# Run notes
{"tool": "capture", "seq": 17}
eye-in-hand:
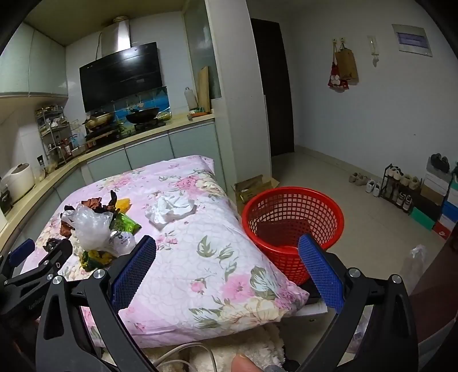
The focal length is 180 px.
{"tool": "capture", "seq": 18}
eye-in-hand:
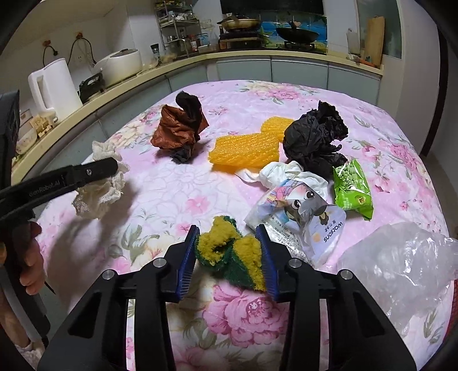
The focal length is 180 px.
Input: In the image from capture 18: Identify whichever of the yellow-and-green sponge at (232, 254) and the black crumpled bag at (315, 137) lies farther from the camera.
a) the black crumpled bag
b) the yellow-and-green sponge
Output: a
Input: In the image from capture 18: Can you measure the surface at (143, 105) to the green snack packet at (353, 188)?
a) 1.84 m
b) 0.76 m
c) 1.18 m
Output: b
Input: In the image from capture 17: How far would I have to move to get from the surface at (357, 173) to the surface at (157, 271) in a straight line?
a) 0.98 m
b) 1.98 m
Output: b
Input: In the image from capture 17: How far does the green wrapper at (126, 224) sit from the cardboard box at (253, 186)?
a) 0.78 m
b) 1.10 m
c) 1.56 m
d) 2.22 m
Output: b
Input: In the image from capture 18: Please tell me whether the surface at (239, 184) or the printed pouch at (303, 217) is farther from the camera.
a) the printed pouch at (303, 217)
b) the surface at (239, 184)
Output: b
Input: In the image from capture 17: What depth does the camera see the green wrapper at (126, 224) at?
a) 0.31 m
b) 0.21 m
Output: a
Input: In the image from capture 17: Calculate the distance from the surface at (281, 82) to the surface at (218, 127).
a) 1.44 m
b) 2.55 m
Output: a
